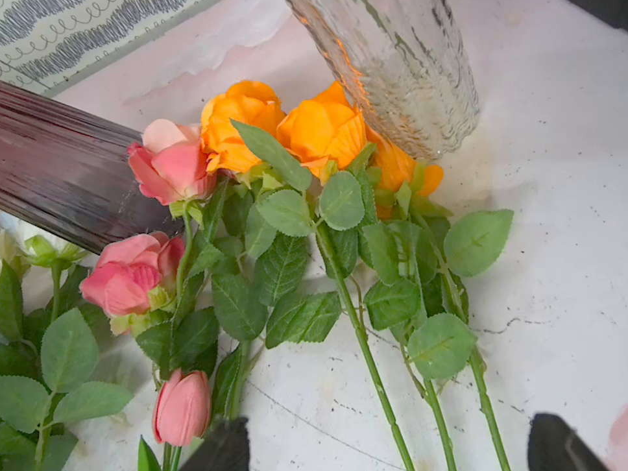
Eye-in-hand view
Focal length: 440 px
Given pixel (185, 52) and pixel (90, 169), return the one farther from the camera. Tell me briefly.
From the camera's viewpoint, the farther of pixel (185, 52) and pixel (90, 169) is pixel (185, 52).
What distance separates pixel (116, 193) from pixel (114, 442)? No need to be exact. Tell me briefly.
Pixel (114, 442) lies at a distance from pixel (116, 193) of about 0.19 m.
Seen from the camera, which is farther off, pixel (116, 193) or pixel (170, 17)? Tell me briefly.
As for pixel (116, 193) and pixel (170, 17), the farther away is pixel (170, 17).
Is the camera more than 0.7 m away from pixel (254, 6)? Answer yes or no.
no
Need the farther of pixel (5, 200) and pixel (114, 442) from the camera. Tell me briefly.
Comparing how far pixel (5, 200) and pixel (114, 442) are from the camera, the farther is pixel (114, 442).
